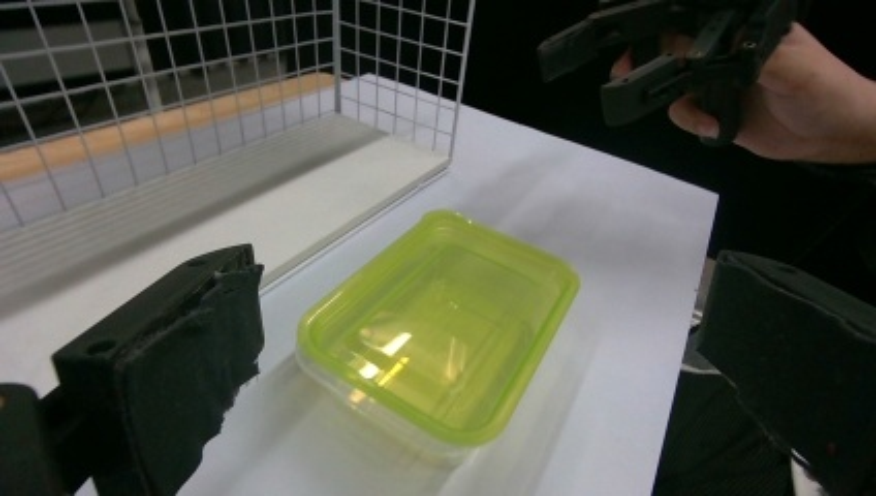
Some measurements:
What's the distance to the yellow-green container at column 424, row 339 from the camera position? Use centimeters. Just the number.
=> 28.6
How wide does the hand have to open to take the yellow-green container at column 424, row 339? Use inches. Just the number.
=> 4.5
